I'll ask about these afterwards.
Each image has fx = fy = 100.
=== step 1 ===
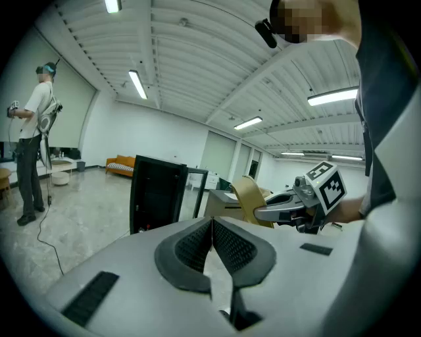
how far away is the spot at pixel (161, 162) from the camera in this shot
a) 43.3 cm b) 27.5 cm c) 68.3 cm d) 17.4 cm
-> c
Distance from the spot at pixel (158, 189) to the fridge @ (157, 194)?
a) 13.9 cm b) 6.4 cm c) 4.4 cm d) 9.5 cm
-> b
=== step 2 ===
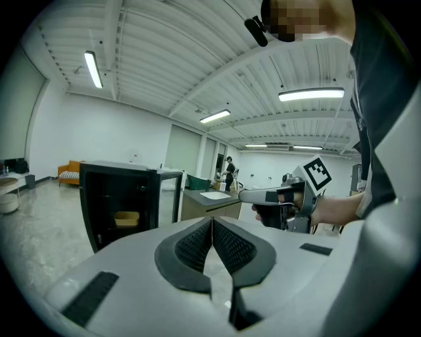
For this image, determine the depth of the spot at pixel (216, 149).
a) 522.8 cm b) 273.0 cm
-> a
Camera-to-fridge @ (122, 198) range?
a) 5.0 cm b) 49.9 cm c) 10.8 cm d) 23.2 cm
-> b
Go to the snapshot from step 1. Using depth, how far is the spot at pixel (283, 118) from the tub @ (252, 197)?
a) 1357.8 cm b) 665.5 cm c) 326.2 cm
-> c
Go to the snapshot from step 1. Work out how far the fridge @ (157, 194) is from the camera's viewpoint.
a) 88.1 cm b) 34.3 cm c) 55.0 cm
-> a
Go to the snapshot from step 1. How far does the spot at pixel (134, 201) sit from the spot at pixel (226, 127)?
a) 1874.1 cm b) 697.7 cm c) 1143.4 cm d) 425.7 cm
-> d
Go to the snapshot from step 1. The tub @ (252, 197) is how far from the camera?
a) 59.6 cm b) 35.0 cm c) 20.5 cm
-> c
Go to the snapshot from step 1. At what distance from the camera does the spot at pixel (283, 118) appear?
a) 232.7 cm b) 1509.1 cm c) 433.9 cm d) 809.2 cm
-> a
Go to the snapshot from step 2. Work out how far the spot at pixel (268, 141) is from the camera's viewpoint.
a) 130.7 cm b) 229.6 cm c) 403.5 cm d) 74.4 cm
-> c
